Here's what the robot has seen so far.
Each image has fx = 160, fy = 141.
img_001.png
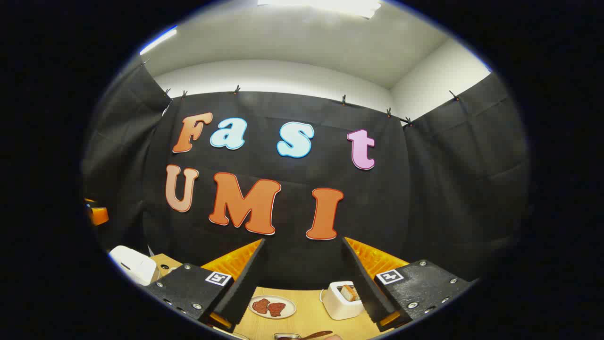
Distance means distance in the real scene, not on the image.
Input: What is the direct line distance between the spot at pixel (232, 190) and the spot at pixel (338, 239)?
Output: 63.9 centimeters
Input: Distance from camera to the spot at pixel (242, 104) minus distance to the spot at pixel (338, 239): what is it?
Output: 14.4 centimeters
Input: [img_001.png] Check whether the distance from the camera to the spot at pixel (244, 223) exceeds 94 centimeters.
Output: no
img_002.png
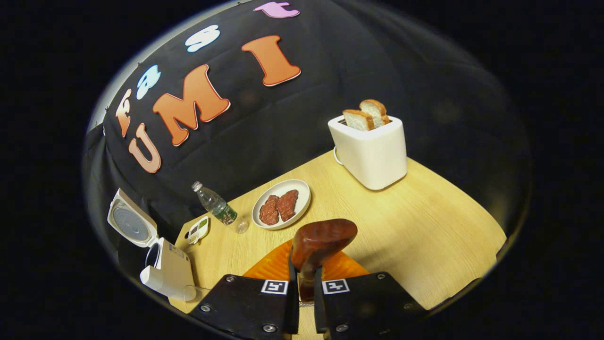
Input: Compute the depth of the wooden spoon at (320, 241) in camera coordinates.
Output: 6.9 centimeters
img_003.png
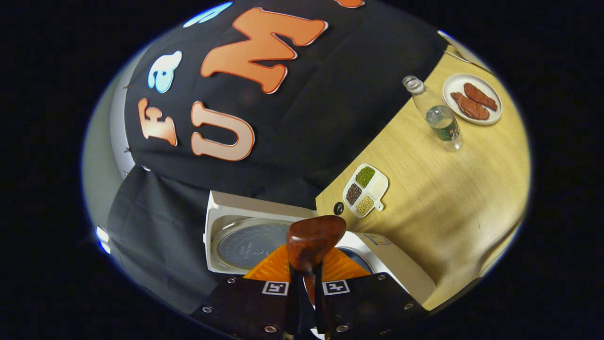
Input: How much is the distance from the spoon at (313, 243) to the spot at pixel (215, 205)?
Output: 13.6 centimeters
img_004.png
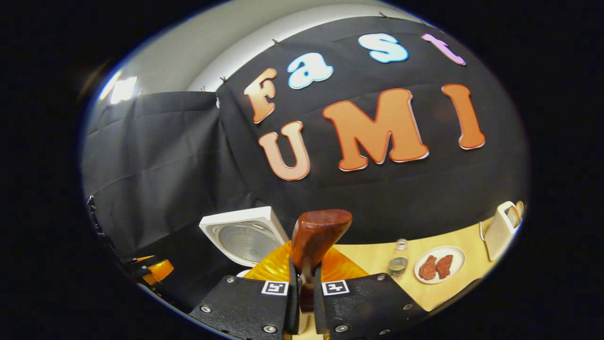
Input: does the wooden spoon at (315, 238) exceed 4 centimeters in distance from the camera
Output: yes
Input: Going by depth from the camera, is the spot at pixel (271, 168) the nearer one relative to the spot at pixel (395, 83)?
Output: no
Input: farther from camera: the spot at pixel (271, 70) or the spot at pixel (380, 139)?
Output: the spot at pixel (271, 70)
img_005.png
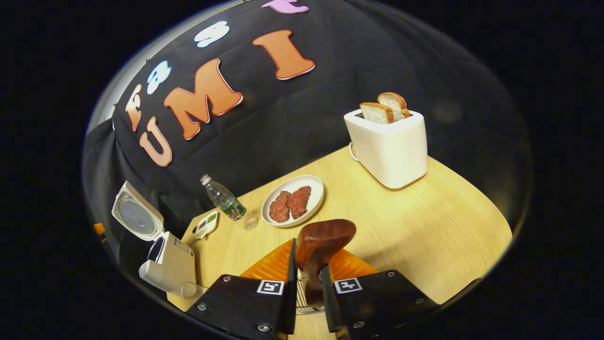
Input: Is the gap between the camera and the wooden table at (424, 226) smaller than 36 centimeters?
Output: yes
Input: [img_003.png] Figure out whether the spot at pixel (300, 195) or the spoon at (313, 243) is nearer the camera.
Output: the spoon at (313, 243)
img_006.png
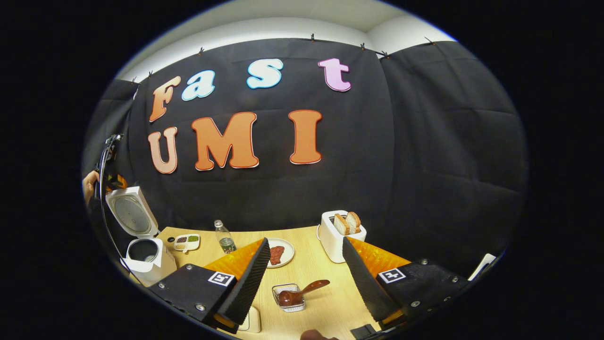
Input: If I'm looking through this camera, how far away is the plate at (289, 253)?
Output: 56.1 centimeters
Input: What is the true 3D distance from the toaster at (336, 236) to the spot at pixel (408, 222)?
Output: 67.4 centimeters
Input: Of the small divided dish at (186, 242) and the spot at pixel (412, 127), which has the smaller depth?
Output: the small divided dish at (186, 242)
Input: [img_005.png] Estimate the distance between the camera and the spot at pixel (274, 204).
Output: 44.9 centimeters
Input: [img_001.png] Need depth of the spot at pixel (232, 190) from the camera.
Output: 72.7 centimeters
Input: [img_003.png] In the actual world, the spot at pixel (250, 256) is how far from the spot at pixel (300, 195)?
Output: 74.1 centimeters
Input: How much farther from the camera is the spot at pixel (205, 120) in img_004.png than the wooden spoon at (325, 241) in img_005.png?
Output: 80.6 centimeters
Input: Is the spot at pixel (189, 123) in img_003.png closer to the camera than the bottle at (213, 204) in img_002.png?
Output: no
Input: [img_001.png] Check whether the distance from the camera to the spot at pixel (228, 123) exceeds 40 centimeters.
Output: yes
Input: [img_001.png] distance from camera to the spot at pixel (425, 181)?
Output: 75.1 centimeters
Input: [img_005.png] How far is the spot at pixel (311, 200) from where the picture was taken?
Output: 40.4 centimeters
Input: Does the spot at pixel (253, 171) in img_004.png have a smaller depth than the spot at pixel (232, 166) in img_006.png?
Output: no
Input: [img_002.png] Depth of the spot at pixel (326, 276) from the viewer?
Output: 7.5 centimeters
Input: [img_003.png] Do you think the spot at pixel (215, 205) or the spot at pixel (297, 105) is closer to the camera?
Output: the spot at pixel (215, 205)
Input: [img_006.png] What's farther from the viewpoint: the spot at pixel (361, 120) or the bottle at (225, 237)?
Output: the spot at pixel (361, 120)
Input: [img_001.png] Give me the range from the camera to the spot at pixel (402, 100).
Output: 153.1 centimeters
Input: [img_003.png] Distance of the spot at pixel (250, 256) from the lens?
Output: 26.7 centimeters
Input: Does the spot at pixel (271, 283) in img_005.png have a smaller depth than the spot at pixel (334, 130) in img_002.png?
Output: yes
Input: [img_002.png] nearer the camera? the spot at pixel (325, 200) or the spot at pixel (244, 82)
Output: the spot at pixel (325, 200)
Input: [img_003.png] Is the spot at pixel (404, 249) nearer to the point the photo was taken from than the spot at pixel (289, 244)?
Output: no
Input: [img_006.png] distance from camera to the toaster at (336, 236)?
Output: 45.9 centimeters
